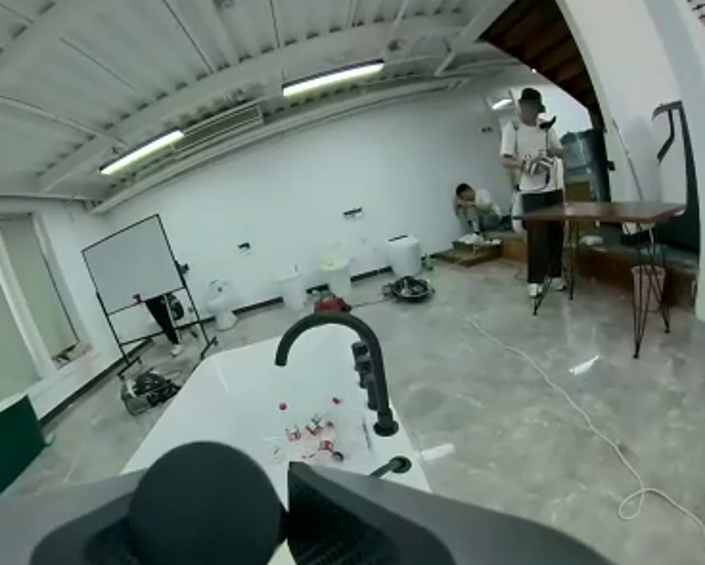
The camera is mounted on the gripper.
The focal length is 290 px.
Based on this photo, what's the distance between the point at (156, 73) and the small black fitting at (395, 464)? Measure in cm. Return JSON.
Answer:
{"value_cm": 343}
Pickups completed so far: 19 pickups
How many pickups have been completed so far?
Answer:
19 pickups
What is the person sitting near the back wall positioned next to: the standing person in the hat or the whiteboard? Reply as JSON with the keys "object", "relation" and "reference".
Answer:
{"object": "sitting person", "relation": "next to", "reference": "standing person in the hat"}
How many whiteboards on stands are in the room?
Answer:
There is one whiteboard on a stand.
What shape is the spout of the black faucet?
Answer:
Curved, like a hook
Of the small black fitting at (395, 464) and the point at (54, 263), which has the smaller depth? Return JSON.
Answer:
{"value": "small black fitting at (395, 464)"}
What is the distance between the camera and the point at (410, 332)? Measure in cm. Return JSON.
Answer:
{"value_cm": 253}
